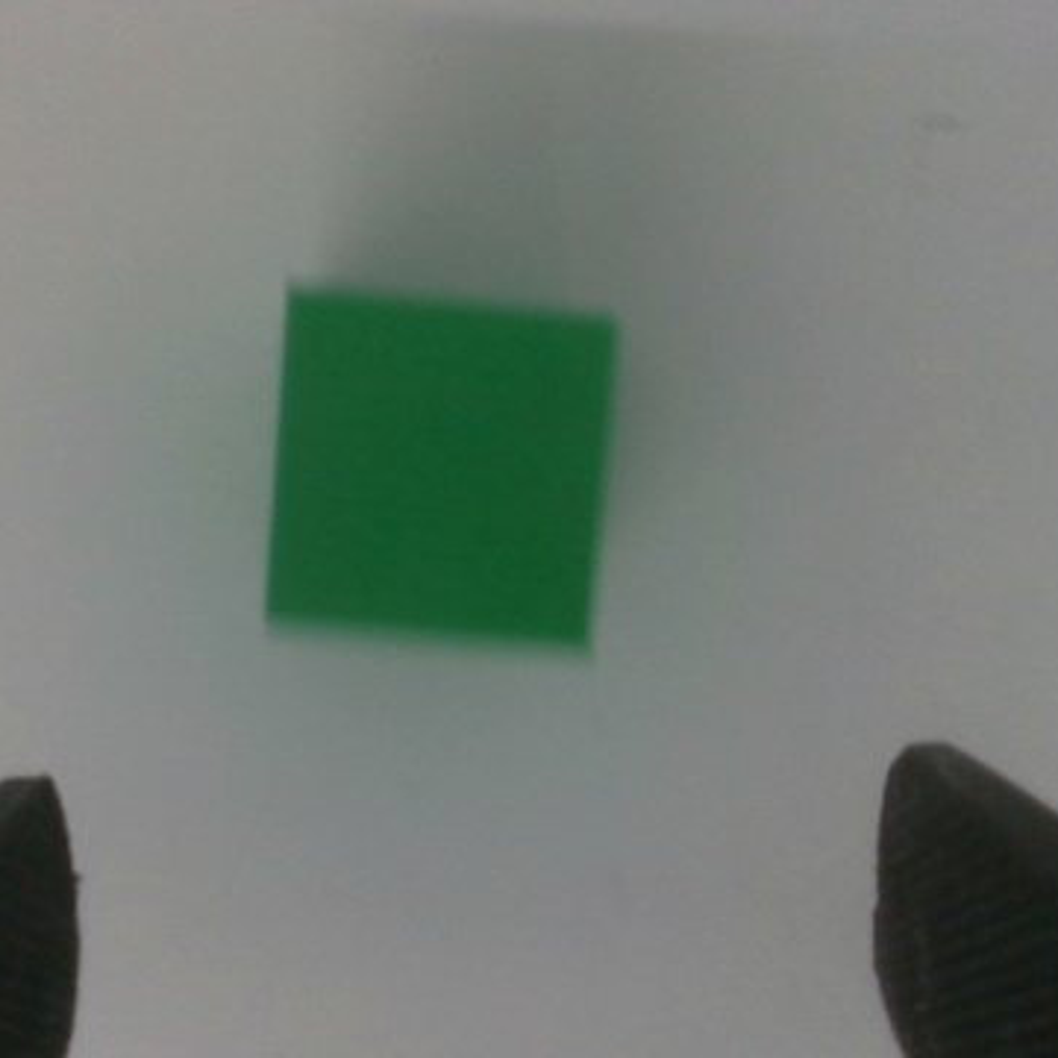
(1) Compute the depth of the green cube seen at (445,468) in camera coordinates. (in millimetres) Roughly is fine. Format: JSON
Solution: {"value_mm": 192}
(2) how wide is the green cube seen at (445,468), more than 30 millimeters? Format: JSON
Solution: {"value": true}
